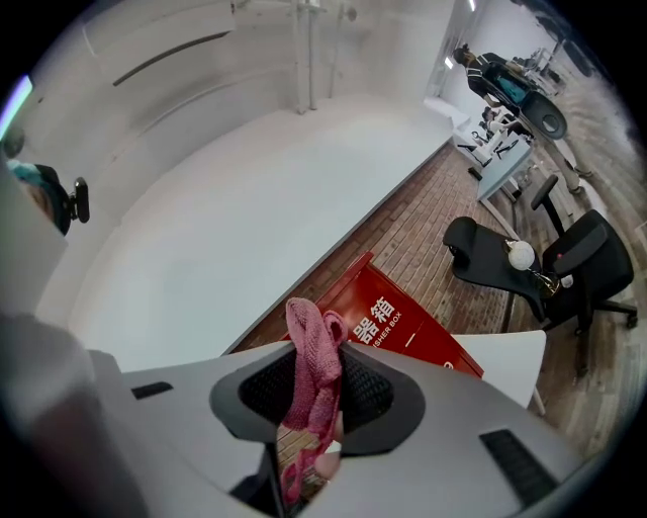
What is the distance between the camera and point 275,244? Around 0.705 meters.
From the viewpoint of this shot, is point 259,291 under 0.4 meters away? No.
Could you estimate how far point 187,340 is from the camera? Around 0.526 meters.
Find which of point 244,336 and point 433,299 lies farther from the camera. Point 433,299.
Which sits in front relative to the camera, point 430,194 or point 295,203? Point 295,203.
How far do you reckon point 295,203 is from point 259,291? Around 0.494 meters.
Give me the direct distance from point 433,299 to point 187,340. Around 1.300 meters.
